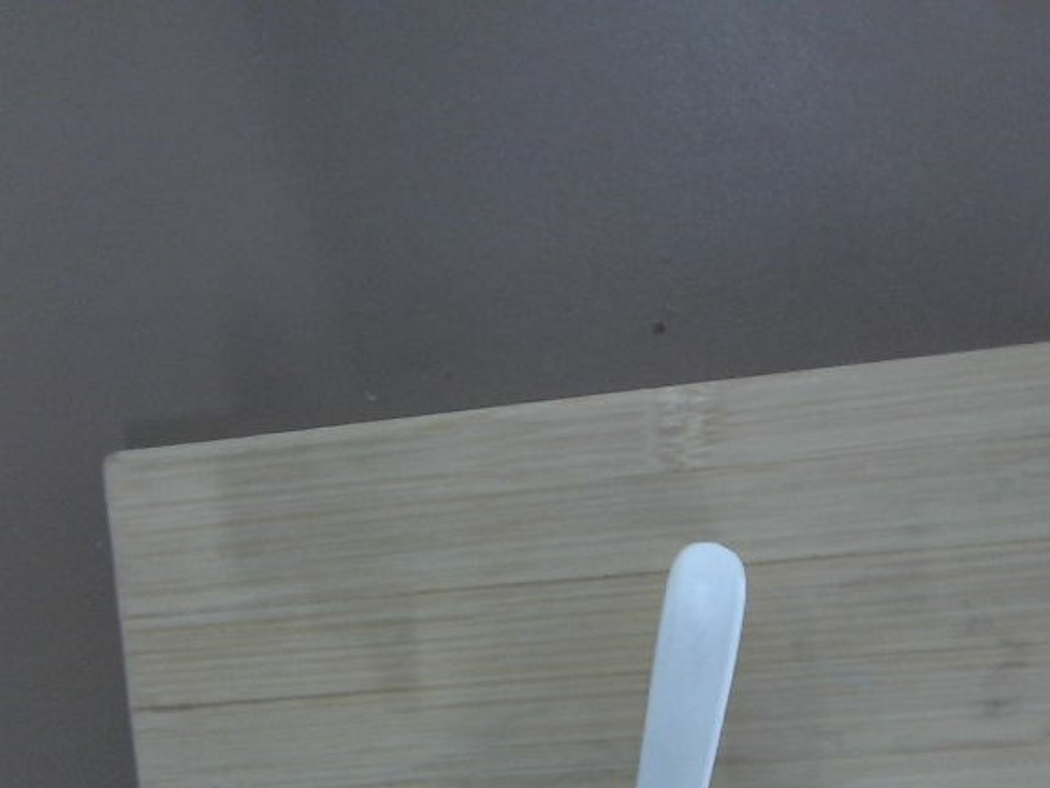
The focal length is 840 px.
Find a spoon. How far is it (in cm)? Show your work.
Location: (701, 619)
Endpoints: (647, 705), (723, 717)
Size in pixels = sqrt((723 - 647)^2 + (717 - 705)^2) = 77 px
True size ≈ 1.7 cm
Distance from the camera = focal length * true size / size in pixels = 840 * 1.7 / 77 = 18.5 cm
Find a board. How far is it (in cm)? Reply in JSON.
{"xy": [390, 619], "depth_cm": 20.3}
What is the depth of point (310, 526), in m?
0.206
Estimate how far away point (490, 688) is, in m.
0.200
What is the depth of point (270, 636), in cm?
20.7
